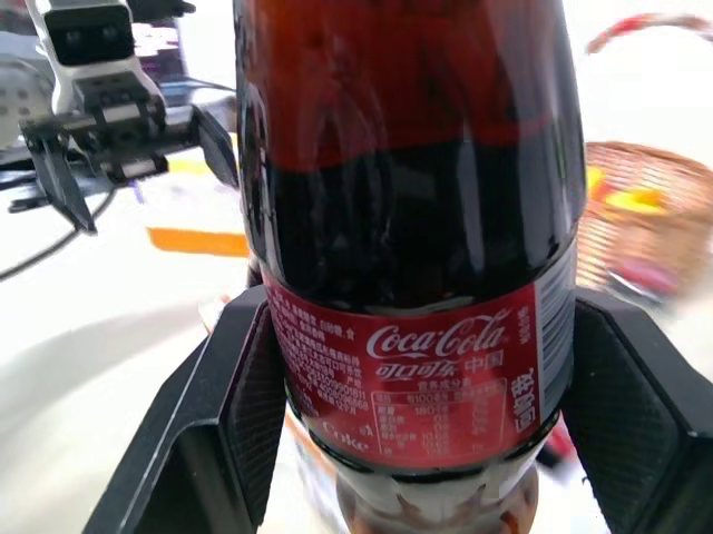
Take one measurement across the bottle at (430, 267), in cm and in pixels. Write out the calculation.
Actual size ≈ 4.4 cm
Edge pixels: (261, 267), (574, 267)
Size in pixels = 574 - 261 = 313 px
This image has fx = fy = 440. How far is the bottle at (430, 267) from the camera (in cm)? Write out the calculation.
Distance from the camera = focal length · actual size / size in pixels = 440 · 4.4 / 313 = 6.2 cm
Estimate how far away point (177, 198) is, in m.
0.494
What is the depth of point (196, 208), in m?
0.496
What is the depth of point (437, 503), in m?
0.071
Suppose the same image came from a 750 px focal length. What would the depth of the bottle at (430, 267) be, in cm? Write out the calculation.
Distance from the camera = focal length · actual size / size in pixels = 750 · 4.4 / 313 = 10.5 cm
